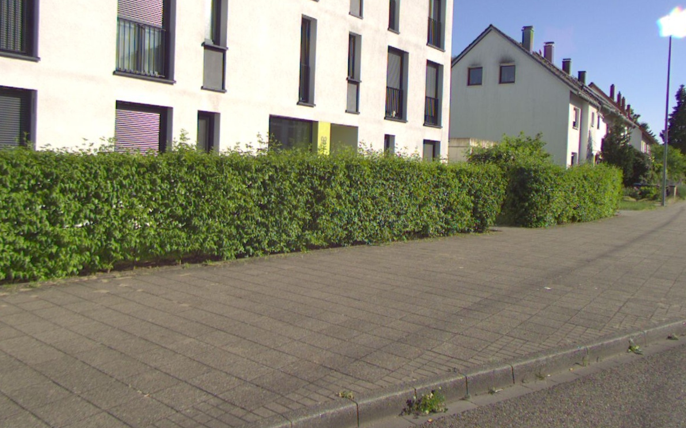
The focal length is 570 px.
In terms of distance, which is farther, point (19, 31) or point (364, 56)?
point (364, 56)

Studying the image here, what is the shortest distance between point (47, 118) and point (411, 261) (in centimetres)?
672

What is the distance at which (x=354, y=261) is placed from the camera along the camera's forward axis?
805 cm

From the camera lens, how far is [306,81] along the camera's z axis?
1579cm

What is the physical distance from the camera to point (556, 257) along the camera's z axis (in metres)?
9.59

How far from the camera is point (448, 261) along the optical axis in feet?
28.2

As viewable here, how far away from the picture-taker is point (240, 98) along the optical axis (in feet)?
43.9

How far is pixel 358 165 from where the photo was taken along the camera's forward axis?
9.71 metres

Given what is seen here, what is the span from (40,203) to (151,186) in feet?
4.45

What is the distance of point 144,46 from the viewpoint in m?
11.3

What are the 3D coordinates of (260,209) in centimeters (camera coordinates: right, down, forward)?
(-121, -7, 826)

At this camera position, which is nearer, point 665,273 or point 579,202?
point 665,273

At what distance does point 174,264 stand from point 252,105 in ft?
24.1

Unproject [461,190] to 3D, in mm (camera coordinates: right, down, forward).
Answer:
(2444, -491, 12246)

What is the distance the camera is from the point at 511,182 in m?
15.2

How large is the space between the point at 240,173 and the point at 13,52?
4741mm

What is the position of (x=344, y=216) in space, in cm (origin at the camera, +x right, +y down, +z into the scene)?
(1, 4, 969)

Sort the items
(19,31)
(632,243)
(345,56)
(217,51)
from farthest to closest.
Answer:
(345,56) > (217,51) > (632,243) > (19,31)

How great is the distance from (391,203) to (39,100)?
648 centimetres

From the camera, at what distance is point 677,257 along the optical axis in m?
10.5

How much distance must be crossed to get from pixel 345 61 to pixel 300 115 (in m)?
2.64

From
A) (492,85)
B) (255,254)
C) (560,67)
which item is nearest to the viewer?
(255,254)
